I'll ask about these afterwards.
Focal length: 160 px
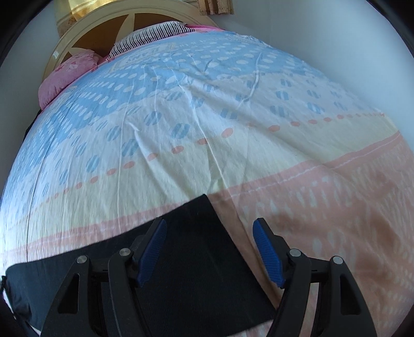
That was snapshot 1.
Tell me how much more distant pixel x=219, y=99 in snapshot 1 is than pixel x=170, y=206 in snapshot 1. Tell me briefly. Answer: By about 0.074 m.
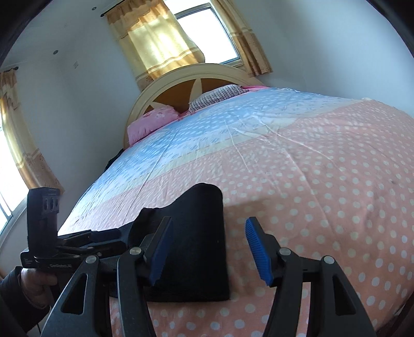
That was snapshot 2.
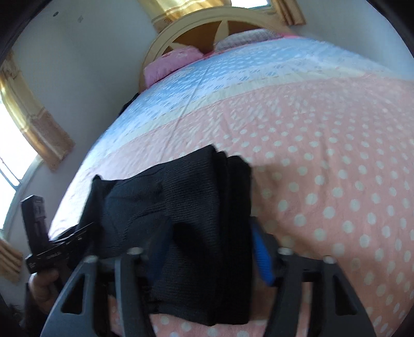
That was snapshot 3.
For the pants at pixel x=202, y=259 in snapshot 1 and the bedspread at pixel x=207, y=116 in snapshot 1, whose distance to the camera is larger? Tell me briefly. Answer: The bedspread is further.
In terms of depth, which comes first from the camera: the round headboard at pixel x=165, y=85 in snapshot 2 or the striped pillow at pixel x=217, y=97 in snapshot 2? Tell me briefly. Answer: The striped pillow, I think.
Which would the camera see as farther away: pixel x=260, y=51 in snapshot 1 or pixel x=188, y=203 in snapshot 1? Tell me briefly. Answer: It's pixel x=260, y=51 in snapshot 1.
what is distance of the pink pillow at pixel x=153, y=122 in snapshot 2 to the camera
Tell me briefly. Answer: 1.416 m.
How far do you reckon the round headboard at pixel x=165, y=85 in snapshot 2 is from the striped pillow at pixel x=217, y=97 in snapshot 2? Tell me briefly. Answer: Looks like 0.696 m.
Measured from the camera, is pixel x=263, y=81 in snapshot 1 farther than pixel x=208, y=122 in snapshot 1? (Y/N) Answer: Y
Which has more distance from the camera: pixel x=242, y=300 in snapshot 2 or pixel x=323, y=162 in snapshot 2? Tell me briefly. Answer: Pixel x=323, y=162 in snapshot 2 is farther.
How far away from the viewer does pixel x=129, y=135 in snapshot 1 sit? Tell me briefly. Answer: Approximately 0.206 m.
